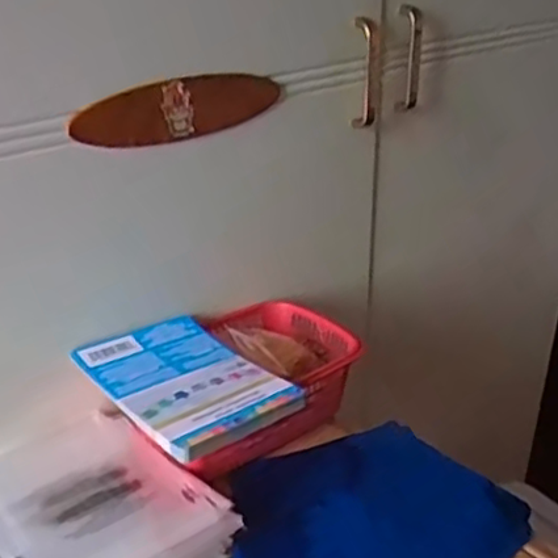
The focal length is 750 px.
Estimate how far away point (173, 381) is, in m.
0.602
